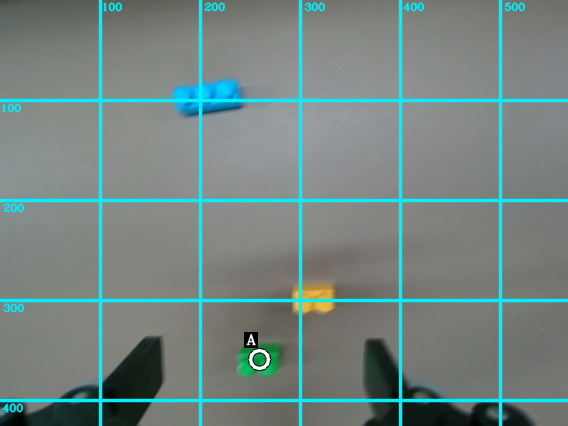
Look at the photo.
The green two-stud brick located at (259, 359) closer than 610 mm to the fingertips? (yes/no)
yes
